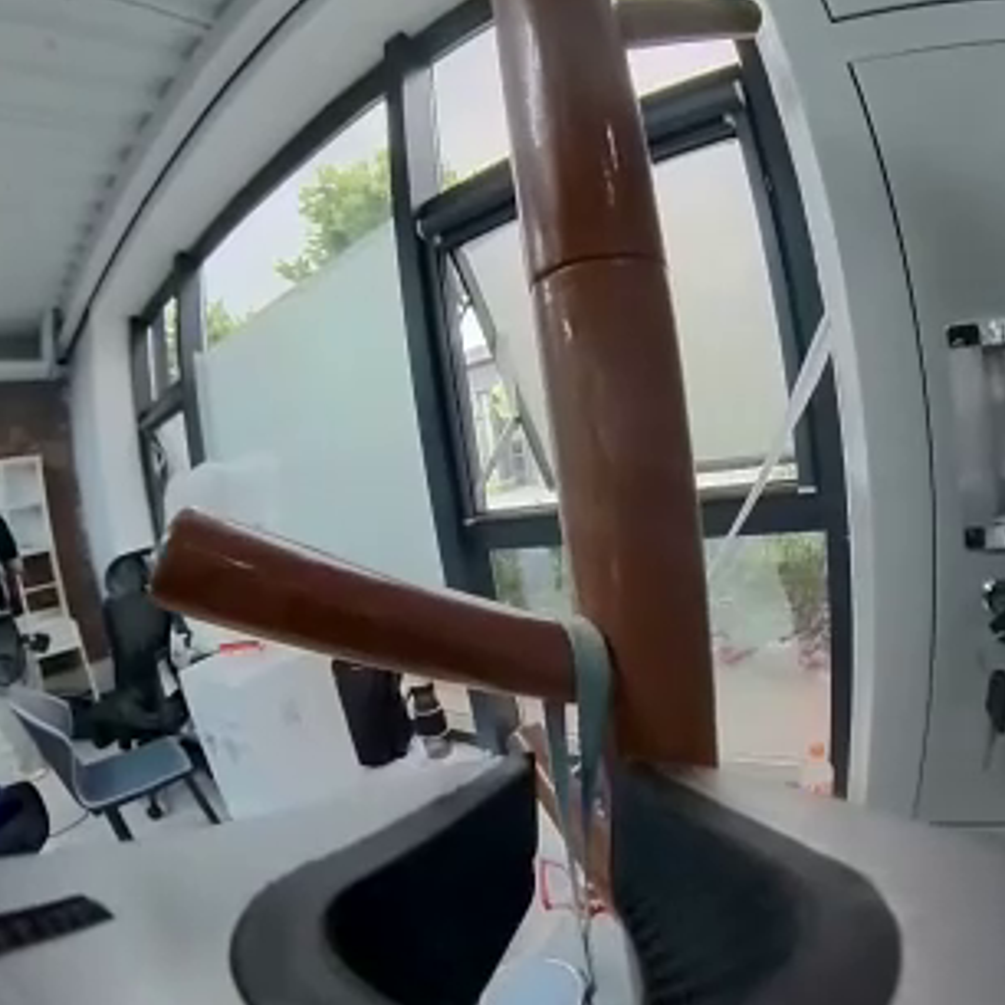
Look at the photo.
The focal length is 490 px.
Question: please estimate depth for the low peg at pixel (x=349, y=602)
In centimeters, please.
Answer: 7.8 centimeters

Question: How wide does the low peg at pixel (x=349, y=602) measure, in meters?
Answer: 0.016 meters

